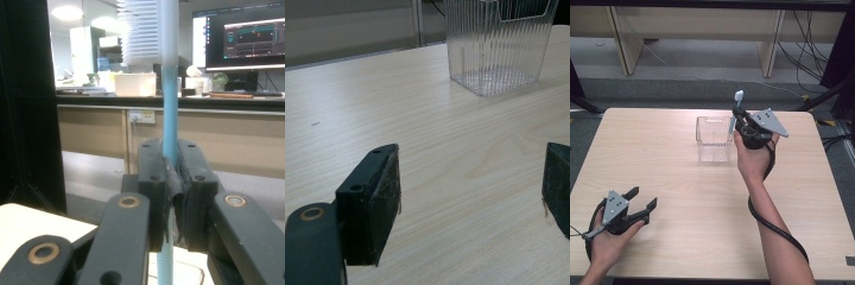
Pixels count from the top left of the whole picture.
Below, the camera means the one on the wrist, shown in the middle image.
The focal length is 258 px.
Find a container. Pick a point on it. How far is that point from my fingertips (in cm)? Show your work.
Where the fingertips would meet: at (475, 156), depth ≈ 11.2 cm
Container: at (501, 45), depth ≈ 28.0 cm
Ahead = object depth − fingertip depth = 28.0 − 11.2 = 16.8 cm
Right of the fingertips ≈ 4.4 cm
Down from the fingertips ≈ -11.1 cm
Distance = √(ahead² + right² + down²) = √(16.8² + 4.4² + (-11.1)²) = 20.6 cm
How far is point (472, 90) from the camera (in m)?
0.321
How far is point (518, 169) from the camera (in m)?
0.205
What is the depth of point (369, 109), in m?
0.289
